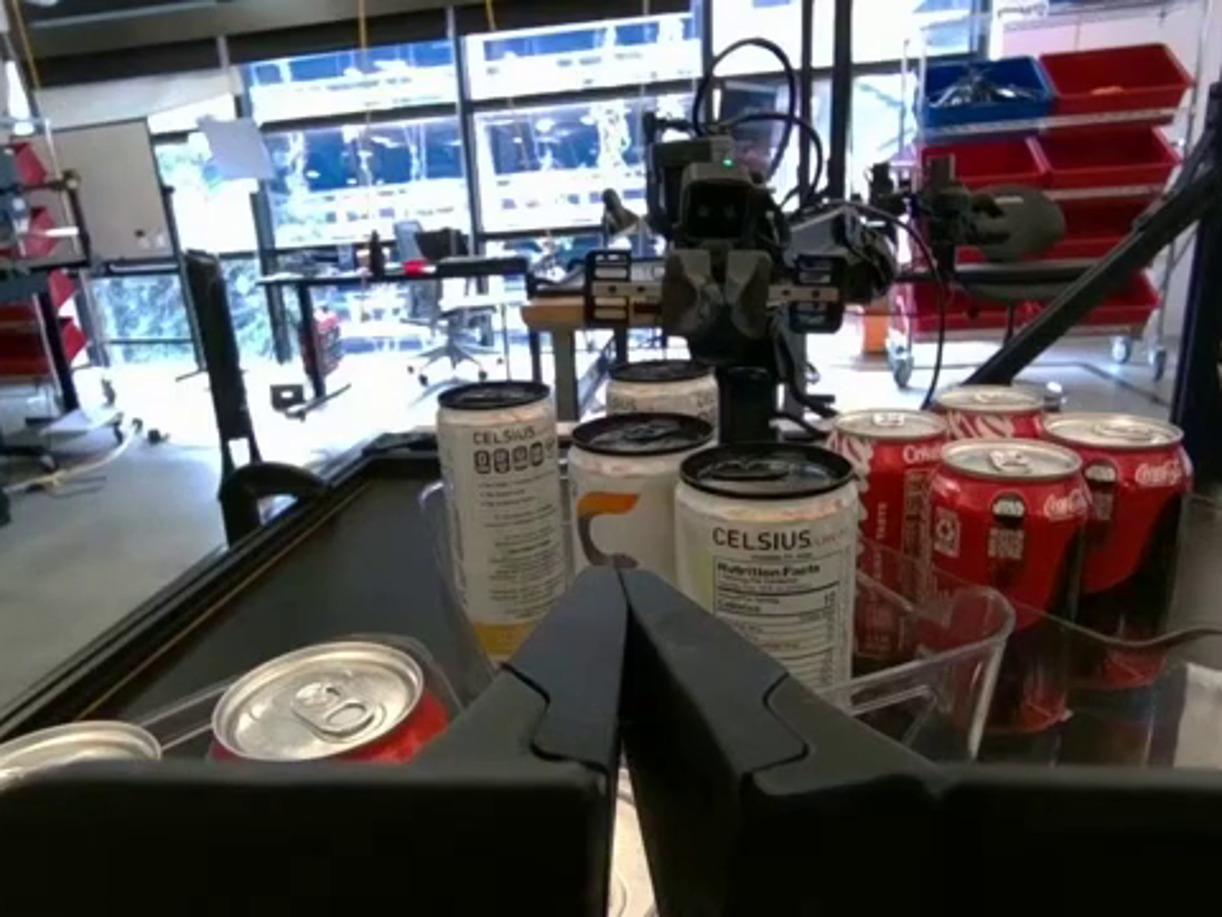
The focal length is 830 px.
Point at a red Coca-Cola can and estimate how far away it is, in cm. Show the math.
Pixel: (334, 701)
Endpoints: (221, 700), (442, 703)
Span in pixels = sqrt((442 - 221)^2 + (703 - 700)^2) = 221 px
True span ≈ 6.5 cm
Distance from the camera = focal length * true span / span in pixels = 830 * 6.5 / 221 = 24.4 cm
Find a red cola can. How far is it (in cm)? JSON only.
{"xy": [1006, 513], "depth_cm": 35.2}
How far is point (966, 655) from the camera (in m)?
0.323
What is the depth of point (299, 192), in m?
4.338
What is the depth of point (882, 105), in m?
3.315
